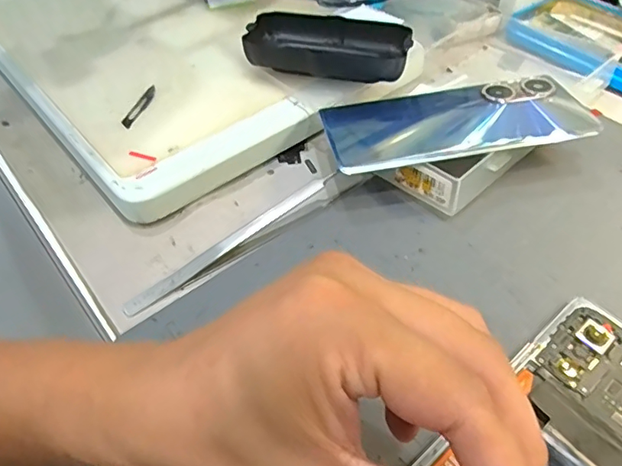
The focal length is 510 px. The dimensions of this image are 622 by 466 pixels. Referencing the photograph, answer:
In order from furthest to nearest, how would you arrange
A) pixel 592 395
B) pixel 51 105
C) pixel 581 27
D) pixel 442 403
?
1. pixel 581 27
2. pixel 51 105
3. pixel 592 395
4. pixel 442 403

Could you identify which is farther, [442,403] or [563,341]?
[563,341]

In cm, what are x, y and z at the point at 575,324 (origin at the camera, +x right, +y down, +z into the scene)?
(12.7, 4.4, 24.5)

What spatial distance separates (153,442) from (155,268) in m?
0.149

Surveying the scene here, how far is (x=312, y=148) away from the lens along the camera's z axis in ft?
1.148

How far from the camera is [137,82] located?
35.0 centimetres

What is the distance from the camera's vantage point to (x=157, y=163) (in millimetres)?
306

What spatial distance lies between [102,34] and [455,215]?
310mm

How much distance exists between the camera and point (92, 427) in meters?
0.160

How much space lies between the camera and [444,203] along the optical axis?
0.952 ft

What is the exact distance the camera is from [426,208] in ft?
1.006

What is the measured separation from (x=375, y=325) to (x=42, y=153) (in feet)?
1.005

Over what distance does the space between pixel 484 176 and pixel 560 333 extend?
0.096 m

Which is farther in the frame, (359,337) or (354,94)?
(354,94)

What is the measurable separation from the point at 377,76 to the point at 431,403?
262 mm

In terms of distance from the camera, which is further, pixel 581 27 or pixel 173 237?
pixel 581 27

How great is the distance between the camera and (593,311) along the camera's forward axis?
24.7 centimetres

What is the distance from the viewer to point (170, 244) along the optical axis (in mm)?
295

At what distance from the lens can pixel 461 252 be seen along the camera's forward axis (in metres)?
0.283

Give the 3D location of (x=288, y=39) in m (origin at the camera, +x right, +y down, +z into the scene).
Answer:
(-0.016, -0.139, 0.367)

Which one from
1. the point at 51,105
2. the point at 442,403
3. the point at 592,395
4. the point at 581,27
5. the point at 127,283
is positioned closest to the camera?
the point at 442,403

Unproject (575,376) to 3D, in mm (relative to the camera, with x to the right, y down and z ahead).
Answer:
(117, 63, 226)

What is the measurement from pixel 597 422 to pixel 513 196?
0.139 m
